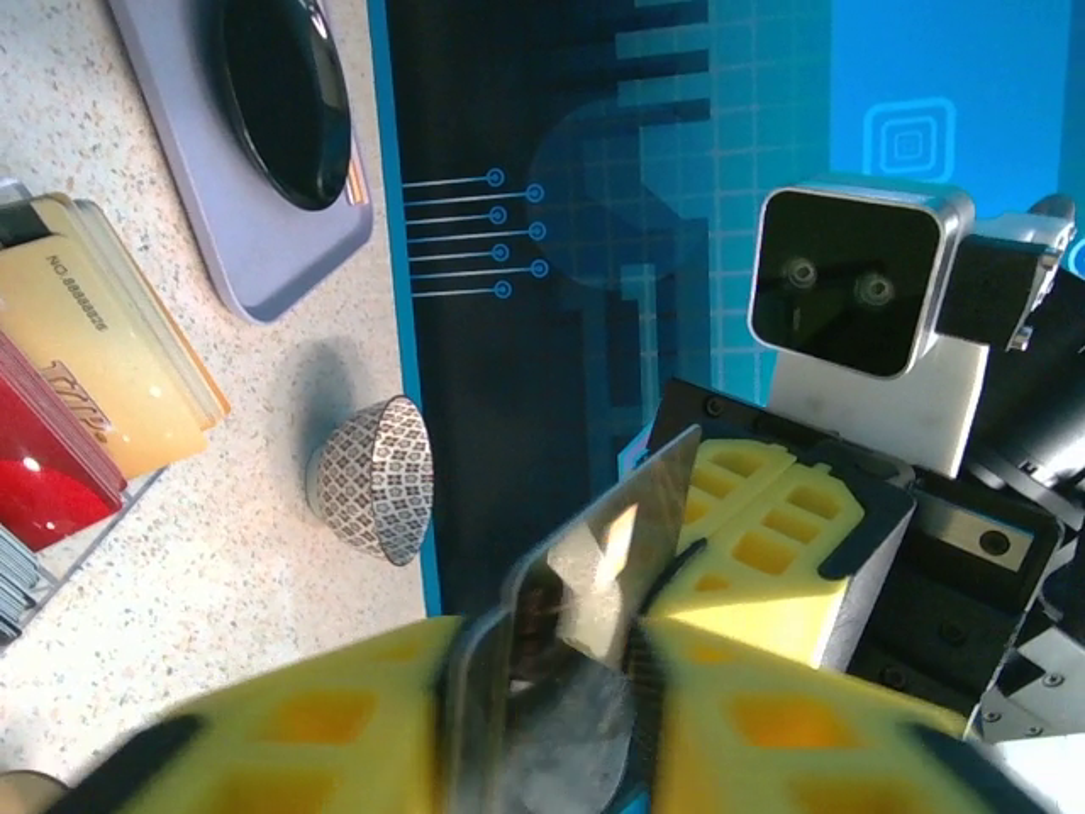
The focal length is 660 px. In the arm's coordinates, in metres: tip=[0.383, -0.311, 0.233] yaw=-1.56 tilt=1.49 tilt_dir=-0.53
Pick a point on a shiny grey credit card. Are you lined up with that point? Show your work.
Shiny grey credit card: at (631, 540)
Spot straight below the gripper: (551, 648)
Error right in the image ≈ 0.004 m
Error up in the image ≈ 0.017 m
Image right, in the arm's axes = (cos(yaw), sin(yaw)) = (cos(-1.56), sin(-1.56)) = (0.011, -1.000)
Image up, in the arm's axes = (-sin(yaw), cos(yaw)) = (1.000, 0.011)
Move = error right × image right + error up × image up = 0.004 × (0.011, -1.000) + 0.017 × (1.000, 0.011) = (0.017, -0.004) m
New position = tip + move = (0.383, -0.311) + (0.017, -0.004) = (0.400, -0.315) m
Length of the move = √(0.017² + (-0.004)²) = 0.017 m
Lined up (within 0.02 m)? 0.017 < 0.02, so yes
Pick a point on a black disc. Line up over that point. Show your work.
Black disc: at (272, 136)
Spot straight below the gripper: (551, 648)
Error right in the image ≈ 0.121 m (measured in the arm's xy plane; from this camera angle, the point appears left of the landing spot)
Error up in the image ≈ 0.318 m
Image right, in the arm's axes = (cos(yaw), sin(yaw)) = (cos(-1.56), sin(-1.56)) = (0.011, -1.000)
Image up, in the arm's axes = (-sin(yaw), cos(yaw)) = (1.000, 0.011)
Move = error right × image right + error up × image up = 0.121 × (0.011, -1.000) + 0.318 × (1.000, 0.011) = (0.319, -0.118) m
New position = tip + move = (0.383, -0.311) + (0.319, -0.118) = (0.702, -0.429) m
Length of the move = √(0.319² + (-0.118)²) = 0.340 m
Lined up to begin with (within 0.02 m)? 0.340 ≥ 0.02, so no
